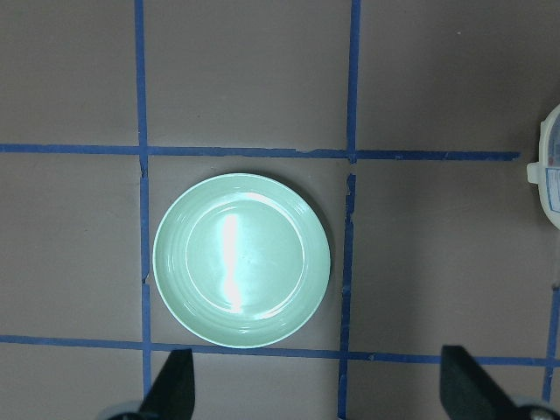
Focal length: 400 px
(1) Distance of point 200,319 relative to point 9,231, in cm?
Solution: approx 26.1 centimeters
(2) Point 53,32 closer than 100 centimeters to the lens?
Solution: Yes.
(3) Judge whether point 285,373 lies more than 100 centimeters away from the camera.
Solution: No.
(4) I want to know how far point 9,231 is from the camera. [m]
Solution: Roughly 0.497 meters.
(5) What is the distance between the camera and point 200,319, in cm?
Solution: I'd estimate 48.9 centimeters.
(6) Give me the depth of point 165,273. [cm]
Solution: Looks like 48.0 centimeters.
